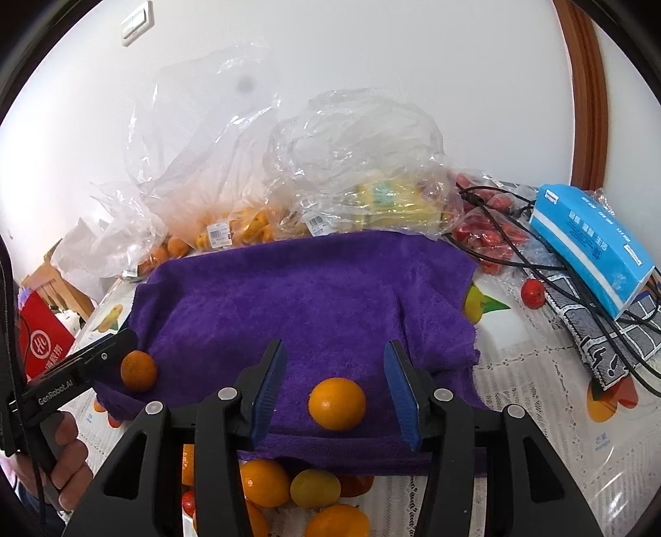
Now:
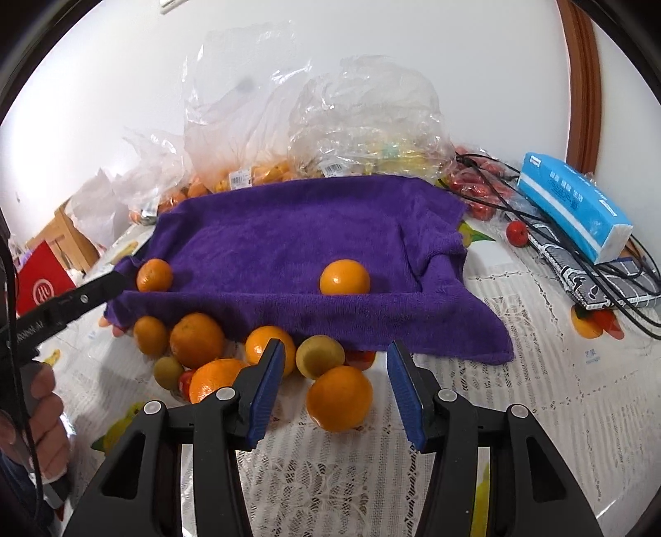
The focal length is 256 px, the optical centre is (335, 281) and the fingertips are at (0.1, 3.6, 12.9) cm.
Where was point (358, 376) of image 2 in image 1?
[354, 513]
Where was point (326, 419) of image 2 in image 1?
out of view
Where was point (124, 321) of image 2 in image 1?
[116, 417]
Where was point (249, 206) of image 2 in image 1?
[229, 271]
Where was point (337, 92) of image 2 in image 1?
[315, 130]
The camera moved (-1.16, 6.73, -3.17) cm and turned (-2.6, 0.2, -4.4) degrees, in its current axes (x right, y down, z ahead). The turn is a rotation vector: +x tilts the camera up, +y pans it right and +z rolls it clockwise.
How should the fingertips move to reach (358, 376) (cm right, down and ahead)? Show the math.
Match in image 1: (354, 513)
Lens distortion: too large to triangulate
Depth by eye ≈ 12.3 cm
Right of the camera ≈ 1.2 cm
Down from the camera ≈ 4.8 cm
From the fingertips = (right, down, depth) - fingertips = (1.2, 4.8, 12.3) - (0.1, 3.6, 12.9) = (1.1, 1.2, -0.6) cm
Between the fingers? yes
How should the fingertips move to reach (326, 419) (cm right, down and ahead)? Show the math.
Match in image 1: out of view, so can't triangulate
Depth by eye ≈ 11.1 cm
Right of the camera ≈ -0.4 cm
Down from the camera ≈ 6.7 cm
From the fingertips = (right, down, depth) - fingertips = (-0.4, 6.7, 11.1) - (0.1, 3.6, 12.9) = (-0.5, 3.1, -1.8) cm
Between the fingers? no
